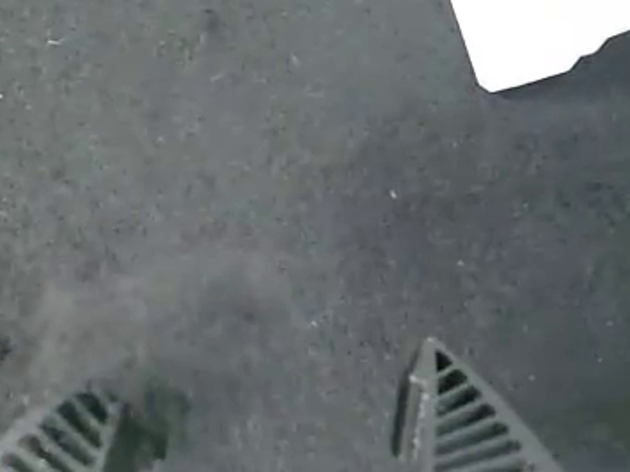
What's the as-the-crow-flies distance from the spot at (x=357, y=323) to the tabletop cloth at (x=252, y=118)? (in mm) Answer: 55
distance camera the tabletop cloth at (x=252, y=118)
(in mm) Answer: 193
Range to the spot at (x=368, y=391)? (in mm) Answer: 175
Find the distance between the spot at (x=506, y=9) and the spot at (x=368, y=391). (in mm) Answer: 85
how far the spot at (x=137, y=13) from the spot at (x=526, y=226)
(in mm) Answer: 109
